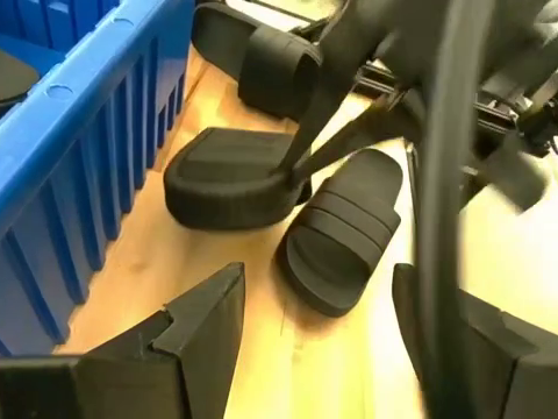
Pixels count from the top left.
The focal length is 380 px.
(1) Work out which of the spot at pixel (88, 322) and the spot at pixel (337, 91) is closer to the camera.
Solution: the spot at pixel (337, 91)
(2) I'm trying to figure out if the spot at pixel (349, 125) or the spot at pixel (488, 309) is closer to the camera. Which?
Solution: the spot at pixel (488, 309)
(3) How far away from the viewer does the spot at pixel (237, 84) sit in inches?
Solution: 20.9 inches
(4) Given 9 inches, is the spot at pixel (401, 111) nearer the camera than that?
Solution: yes
